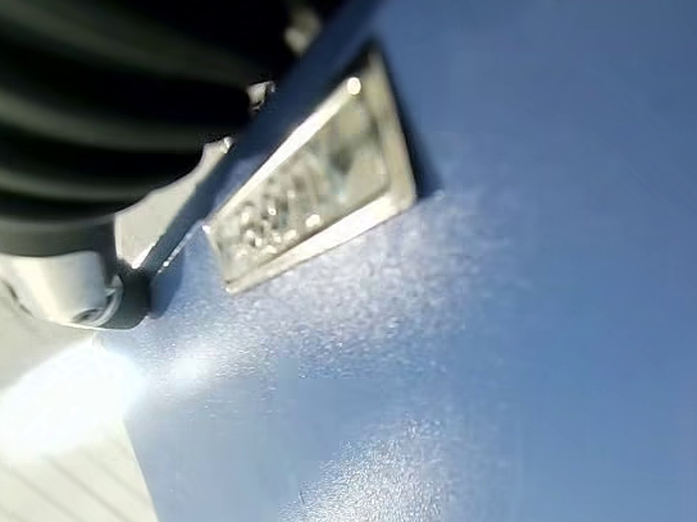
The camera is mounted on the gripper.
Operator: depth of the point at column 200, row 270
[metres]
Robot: 0.121 m.
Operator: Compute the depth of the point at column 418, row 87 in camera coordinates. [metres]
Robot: 0.074 m.
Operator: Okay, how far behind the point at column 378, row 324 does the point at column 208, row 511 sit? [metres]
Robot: 0.077 m.
